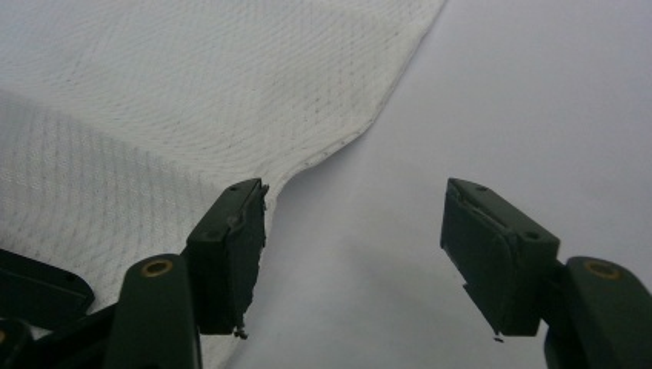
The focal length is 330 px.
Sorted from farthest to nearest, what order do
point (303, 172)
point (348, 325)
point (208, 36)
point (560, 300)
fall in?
1. point (208, 36)
2. point (303, 172)
3. point (348, 325)
4. point (560, 300)

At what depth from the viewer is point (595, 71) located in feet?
0.632

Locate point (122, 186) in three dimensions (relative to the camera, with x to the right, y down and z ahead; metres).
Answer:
(-0.091, 0.001, 0.149)

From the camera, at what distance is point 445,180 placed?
0.163m

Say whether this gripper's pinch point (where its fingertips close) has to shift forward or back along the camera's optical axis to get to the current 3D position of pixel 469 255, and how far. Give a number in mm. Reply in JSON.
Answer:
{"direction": "back", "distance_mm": 23}

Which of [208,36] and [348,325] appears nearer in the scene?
[348,325]

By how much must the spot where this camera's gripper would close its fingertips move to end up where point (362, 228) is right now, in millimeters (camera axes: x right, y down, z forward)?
(8, 11, 40)

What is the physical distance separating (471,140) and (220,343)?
0.490 feet

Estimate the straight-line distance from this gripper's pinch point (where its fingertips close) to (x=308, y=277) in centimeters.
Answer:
4.7

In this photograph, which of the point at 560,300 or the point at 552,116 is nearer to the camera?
the point at 560,300

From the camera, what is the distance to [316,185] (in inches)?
6.40

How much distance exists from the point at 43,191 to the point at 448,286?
0.618ft

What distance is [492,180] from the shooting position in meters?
0.163

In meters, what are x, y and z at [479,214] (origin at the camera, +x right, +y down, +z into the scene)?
(0.040, 0.007, 0.086)

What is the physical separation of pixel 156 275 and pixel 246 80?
0.148 meters

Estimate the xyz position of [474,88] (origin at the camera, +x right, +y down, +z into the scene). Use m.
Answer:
(0.085, -0.055, 0.189)

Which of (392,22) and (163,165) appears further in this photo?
(392,22)

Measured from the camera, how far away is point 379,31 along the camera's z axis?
20.9cm

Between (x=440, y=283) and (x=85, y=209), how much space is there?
0.158 meters

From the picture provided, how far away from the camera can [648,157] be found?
0.167m

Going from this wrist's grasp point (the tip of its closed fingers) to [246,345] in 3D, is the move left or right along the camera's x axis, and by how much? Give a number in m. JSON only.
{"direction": "left", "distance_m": 0.040}

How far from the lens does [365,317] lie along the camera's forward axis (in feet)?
0.445

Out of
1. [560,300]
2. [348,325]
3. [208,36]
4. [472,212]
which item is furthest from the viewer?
[208,36]

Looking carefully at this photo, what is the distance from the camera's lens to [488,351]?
0.425 ft

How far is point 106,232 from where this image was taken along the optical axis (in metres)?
0.138

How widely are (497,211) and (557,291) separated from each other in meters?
0.022

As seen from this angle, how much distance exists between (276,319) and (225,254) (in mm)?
78
